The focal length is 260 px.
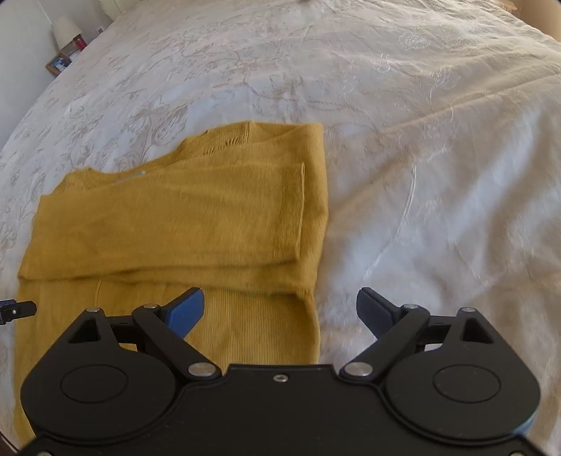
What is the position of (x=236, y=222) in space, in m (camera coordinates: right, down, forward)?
(-0.034, -0.004, 0.202)

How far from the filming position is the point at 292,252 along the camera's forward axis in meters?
0.177

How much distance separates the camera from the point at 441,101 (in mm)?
202

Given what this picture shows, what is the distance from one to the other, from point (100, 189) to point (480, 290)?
38.7cm

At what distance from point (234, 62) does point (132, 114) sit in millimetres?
167

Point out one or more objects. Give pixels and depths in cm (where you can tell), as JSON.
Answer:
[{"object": "white bedspread", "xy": [421, 157], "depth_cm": 18.3}, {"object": "lamp", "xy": [65, 29]}]

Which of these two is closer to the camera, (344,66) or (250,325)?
(250,325)

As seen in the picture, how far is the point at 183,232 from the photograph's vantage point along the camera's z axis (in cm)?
20.5

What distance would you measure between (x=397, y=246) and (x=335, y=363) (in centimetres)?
8.6

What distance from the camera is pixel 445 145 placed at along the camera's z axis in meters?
0.179

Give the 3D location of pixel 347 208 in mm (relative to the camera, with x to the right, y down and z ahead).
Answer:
(50, -14, 191)

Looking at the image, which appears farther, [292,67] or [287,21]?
[287,21]

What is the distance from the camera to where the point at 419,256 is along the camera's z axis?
16.3 cm

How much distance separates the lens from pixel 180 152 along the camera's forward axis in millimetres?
257

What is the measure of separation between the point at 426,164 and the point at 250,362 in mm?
189

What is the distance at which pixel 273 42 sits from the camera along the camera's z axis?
0.340 metres

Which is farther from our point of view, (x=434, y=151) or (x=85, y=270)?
(x=85, y=270)

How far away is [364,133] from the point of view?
0.218 meters
